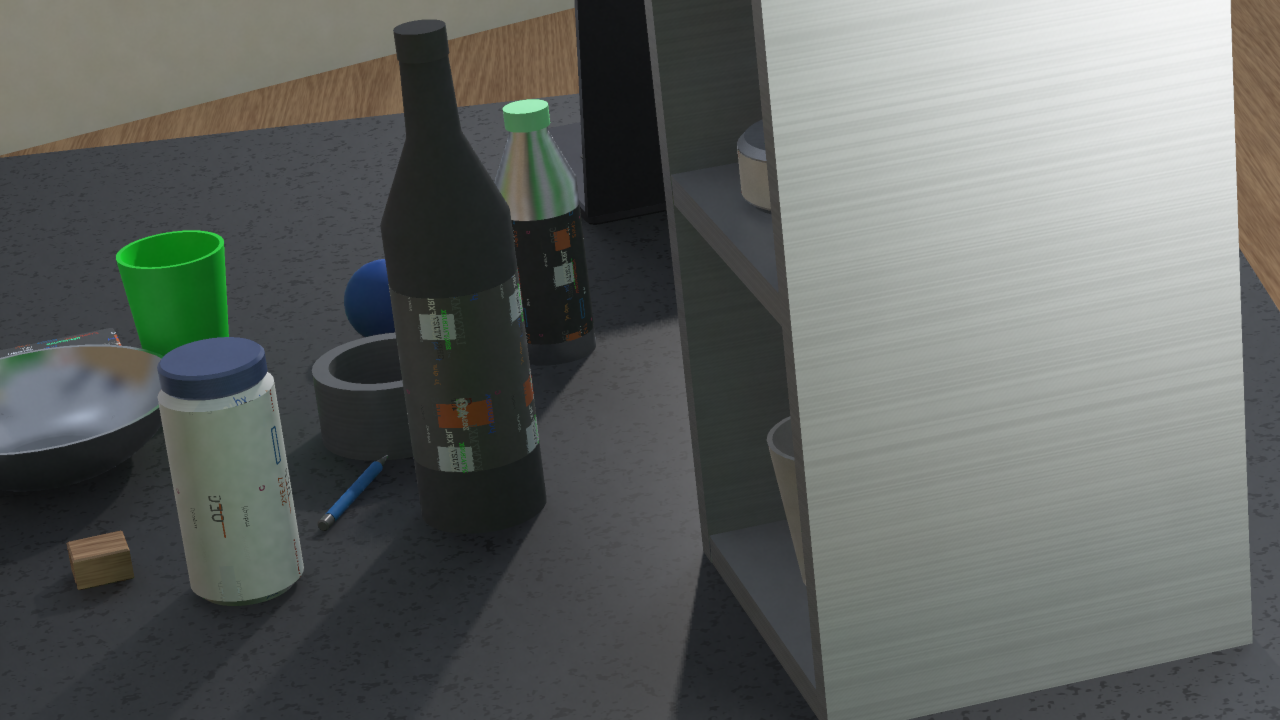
Let me know the depth of pixel x=1198, y=394. 5.1 feet
Check: the bottle at pixel x=546, y=237 nearer than 2.8 feet to camera? Reply YES or NO. NO
Find the depth of the block at pixel x=100, y=560. 6.0 feet
Next, the distance between pixel x=557, y=290 and the block at pixel x=100, y=560. 1.3 feet
